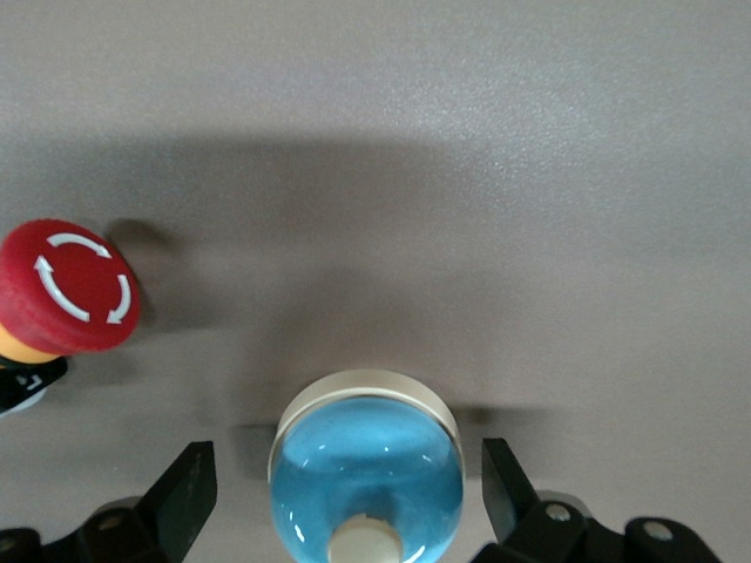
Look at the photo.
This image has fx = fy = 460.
How far must the arm move sideways so the gripper is aligned with the bell at pixel column 367, row 476?
Right by 0.8 centimetres
